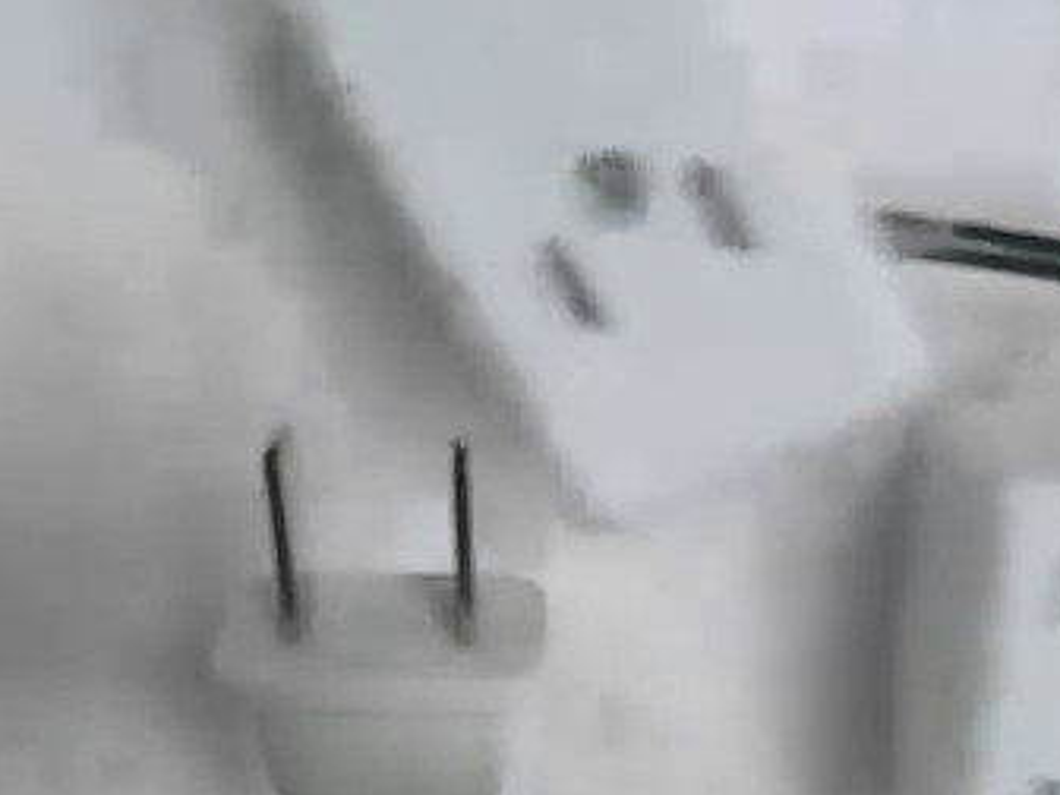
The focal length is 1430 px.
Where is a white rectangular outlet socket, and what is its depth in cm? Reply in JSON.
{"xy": [670, 282], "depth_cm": 11.1}
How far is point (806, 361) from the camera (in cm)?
11.4
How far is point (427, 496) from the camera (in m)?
0.14
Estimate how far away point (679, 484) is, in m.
0.12
